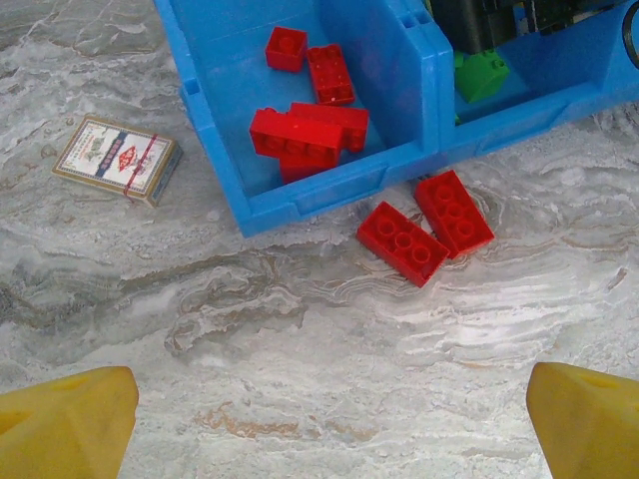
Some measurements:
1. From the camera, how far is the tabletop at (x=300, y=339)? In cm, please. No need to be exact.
29 centimeters or so.
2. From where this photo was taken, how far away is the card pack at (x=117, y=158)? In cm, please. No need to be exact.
Maybe 32 centimeters.
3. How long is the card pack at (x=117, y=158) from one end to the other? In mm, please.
Approximately 91 millimeters.
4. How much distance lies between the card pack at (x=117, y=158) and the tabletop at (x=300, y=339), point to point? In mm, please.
I'd say 211 millimeters.
